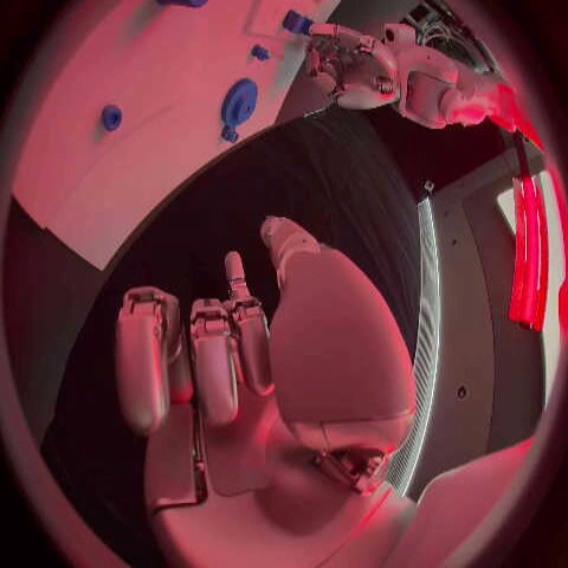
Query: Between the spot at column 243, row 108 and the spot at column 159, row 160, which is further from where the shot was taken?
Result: the spot at column 243, row 108
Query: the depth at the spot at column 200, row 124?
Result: approx. 0.143 m
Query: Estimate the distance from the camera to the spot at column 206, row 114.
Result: approx. 0.138 m
